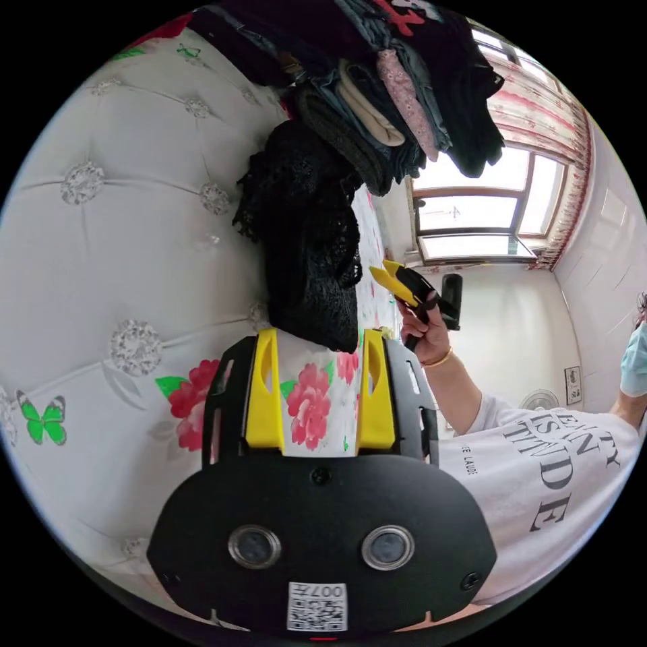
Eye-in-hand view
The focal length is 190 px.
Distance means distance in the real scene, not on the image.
Prompt: what is distance between the spot at pixel column 428, row 212 and the spot at pixel column 274, row 214
Response: About 2.662 meters.

Prompt: Along the viewing direction, how far away is the spot at pixel column 264, row 431?
Response: About 0.063 meters.

Prompt: Tell which is farther away: the spot at pixel column 272, row 264 or the spot at pixel column 171, row 412.
Response: The spot at pixel column 272, row 264.

